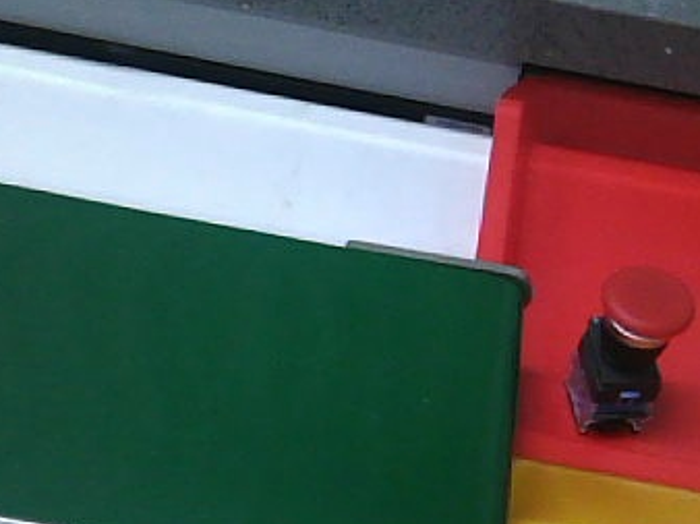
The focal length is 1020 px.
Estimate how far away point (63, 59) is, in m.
0.578
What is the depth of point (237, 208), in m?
0.525
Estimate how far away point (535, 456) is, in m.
0.417
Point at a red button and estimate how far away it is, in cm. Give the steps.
Pixel: (647, 299)
Endpoints: (603, 304), (692, 304)
Size in pixels = 692 − 603 = 89 px
Physical size ≈ 3.6 cm
Depth = focal length × physical size / size in pixels = 1020 × 3.6 / 89 = 41.3 cm
